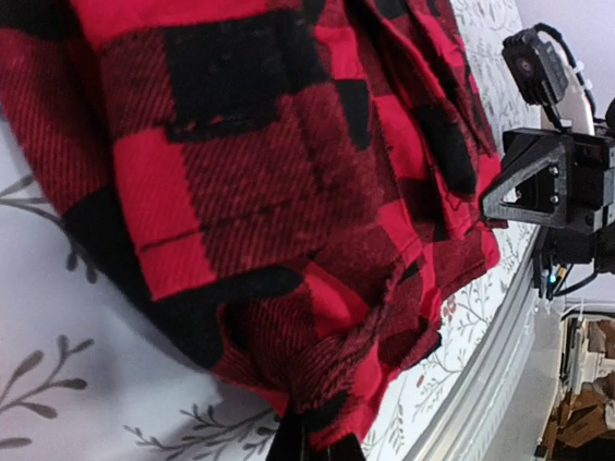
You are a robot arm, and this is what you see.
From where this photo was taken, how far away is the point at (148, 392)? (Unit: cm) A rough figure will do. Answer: approximately 9 cm
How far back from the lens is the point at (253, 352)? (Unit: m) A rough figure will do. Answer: approximately 0.09 m
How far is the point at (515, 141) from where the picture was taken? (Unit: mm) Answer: approximately 243 mm
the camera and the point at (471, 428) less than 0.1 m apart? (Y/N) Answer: N
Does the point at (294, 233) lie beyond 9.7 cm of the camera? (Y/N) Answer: N
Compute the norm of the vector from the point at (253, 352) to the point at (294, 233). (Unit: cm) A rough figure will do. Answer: approximately 4 cm
